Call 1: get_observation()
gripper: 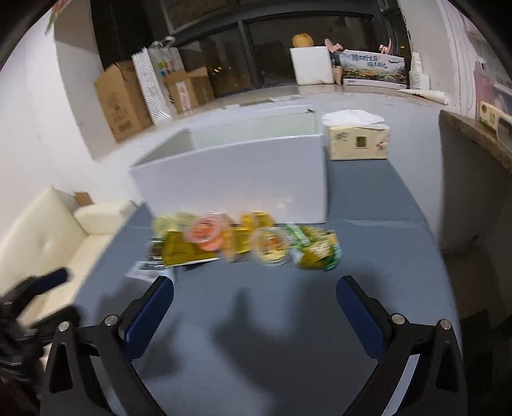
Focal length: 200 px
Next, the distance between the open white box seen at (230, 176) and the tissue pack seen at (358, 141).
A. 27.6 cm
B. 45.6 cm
A

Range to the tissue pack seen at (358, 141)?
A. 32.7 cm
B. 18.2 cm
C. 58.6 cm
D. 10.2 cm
A

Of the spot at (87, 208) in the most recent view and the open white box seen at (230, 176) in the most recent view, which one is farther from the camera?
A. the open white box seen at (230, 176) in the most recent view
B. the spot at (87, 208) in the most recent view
B

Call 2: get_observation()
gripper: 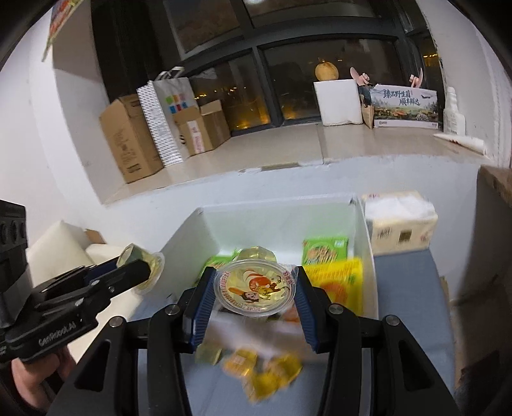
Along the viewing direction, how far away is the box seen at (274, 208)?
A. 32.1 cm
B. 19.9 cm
A

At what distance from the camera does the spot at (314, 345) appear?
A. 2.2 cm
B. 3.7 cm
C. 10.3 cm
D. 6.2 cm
D

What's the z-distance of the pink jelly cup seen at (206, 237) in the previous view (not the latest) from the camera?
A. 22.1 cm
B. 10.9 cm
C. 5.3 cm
A

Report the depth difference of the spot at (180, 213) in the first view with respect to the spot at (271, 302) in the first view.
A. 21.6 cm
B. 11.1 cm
B

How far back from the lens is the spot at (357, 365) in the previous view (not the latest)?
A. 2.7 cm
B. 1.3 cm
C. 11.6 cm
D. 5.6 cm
C

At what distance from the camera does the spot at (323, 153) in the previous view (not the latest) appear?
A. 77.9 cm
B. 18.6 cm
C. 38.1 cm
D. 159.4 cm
B

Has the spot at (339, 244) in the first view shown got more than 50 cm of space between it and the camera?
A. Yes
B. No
B

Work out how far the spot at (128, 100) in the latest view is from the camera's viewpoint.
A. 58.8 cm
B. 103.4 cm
A

